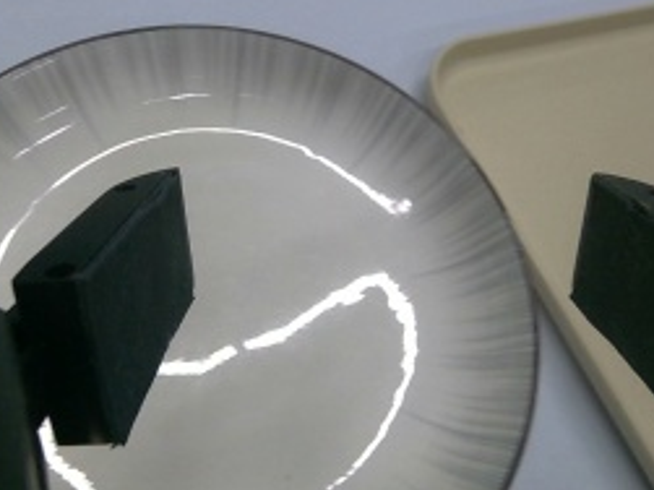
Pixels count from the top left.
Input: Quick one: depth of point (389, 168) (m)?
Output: About 0.198 metres from the camera.
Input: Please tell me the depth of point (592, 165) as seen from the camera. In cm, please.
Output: It's 23.6 centimetres away.
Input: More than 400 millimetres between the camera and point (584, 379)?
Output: Nope
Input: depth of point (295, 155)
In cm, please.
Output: Estimated at 20.0 centimetres.
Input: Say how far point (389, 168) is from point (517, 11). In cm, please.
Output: ~13.7 centimetres
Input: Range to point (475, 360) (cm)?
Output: Roughly 17.0 centimetres.
